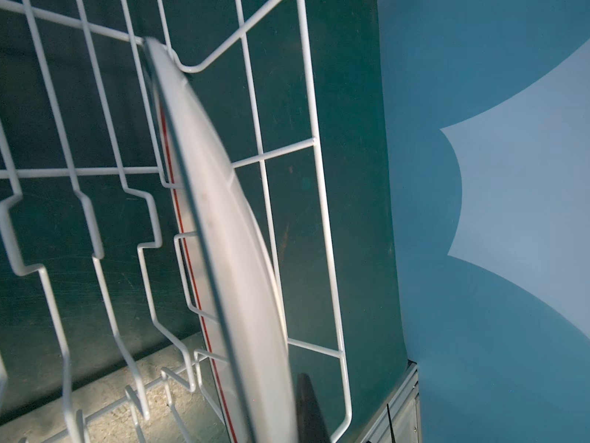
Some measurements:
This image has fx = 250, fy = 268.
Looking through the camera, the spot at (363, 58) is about 412 mm away.
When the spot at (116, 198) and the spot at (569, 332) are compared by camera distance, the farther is the spot at (569, 332).
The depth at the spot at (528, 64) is 381 mm.
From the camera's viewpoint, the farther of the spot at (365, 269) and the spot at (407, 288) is the spot at (407, 288).
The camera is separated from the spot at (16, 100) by 140 mm.
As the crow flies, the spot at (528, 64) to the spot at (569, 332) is 378 mm.
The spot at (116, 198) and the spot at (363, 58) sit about 400 mm from each other.
